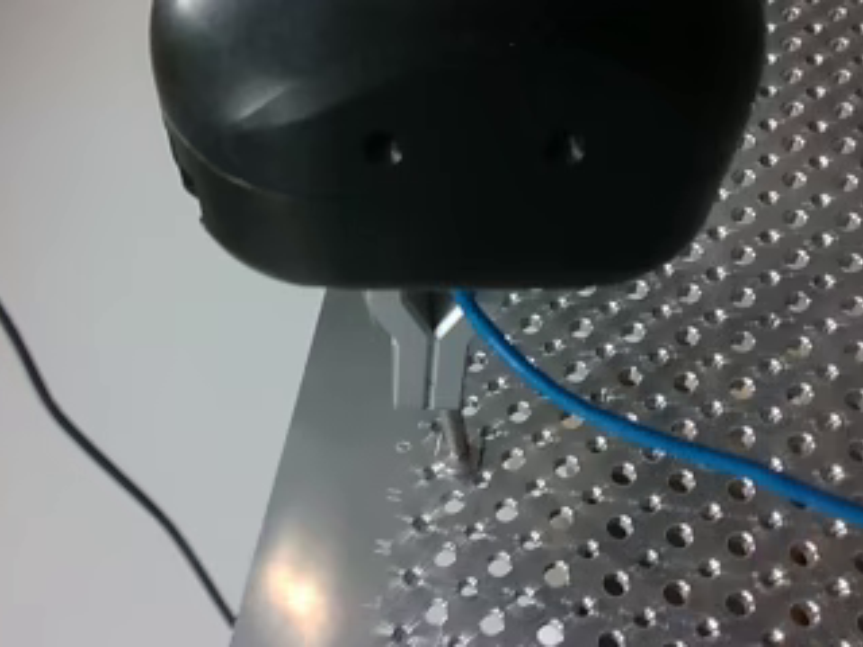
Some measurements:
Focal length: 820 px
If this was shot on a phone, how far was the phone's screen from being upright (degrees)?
59
